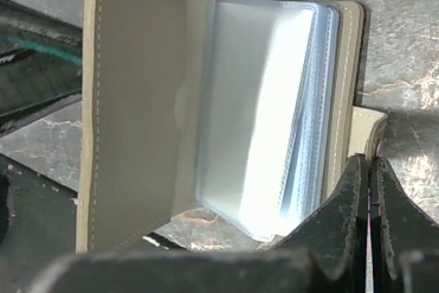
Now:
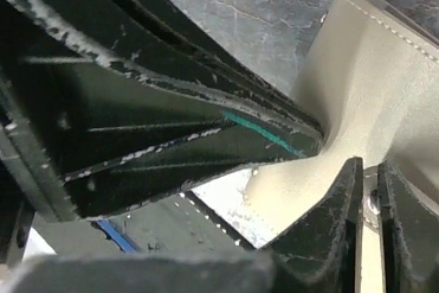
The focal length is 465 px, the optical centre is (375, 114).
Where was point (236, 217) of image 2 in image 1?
[205, 246]
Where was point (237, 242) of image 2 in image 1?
hidden
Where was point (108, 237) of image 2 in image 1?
out of view
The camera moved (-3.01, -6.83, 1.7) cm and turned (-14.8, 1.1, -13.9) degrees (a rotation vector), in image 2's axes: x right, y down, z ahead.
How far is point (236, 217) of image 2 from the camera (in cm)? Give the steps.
In image 1: (205, 246)
Lens distortion: small
Corrected for the turn = (205, 246) rotated by (14.8, -1.1, 13.9) degrees = (188, 80)
Disparity in y = 80 - 217 = -137 px
Pixels from centre = 80 - 114 = -34 px
Depth = (focal length * move down - pixels from centre * move ahead) / disparity = (465 * (-6.83) - (-34) * 1.7) / (-137) = (-3175.95 - (-57.8)) / (-137) = -3118.15 / (-137) = 22.8 cm
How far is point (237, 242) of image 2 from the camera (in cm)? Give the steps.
In image 1: hidden, so can't triangulate
Depth by eye ~ 22.8 cm
